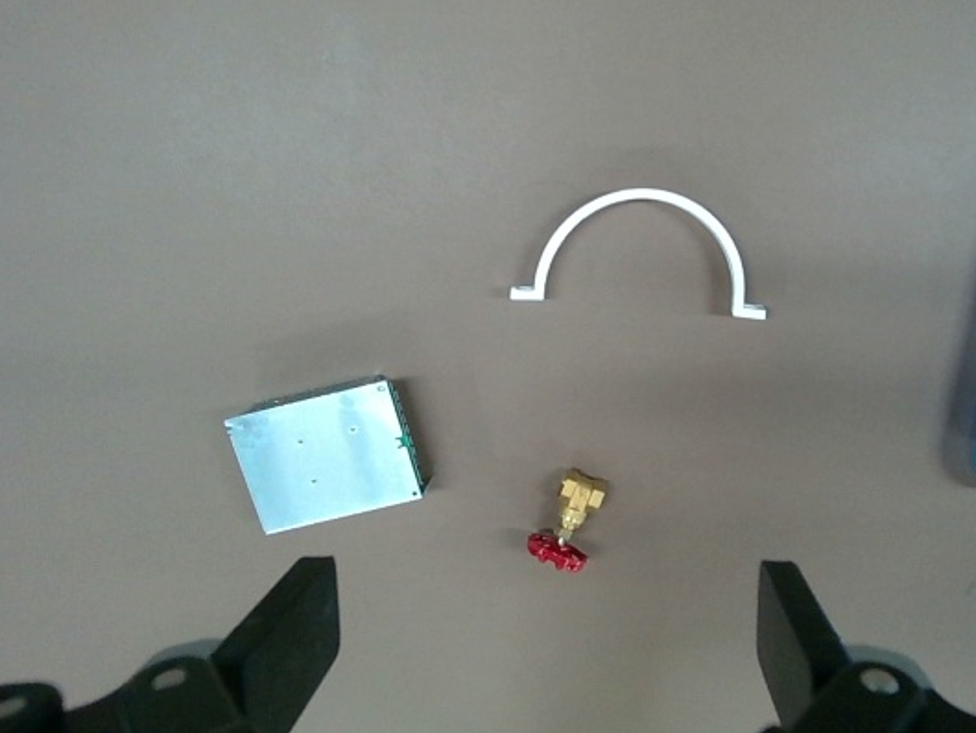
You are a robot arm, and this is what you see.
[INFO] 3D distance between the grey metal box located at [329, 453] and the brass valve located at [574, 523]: 0.200 meters
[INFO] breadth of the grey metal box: 0.134 meters
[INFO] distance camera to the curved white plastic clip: 0.536 meters
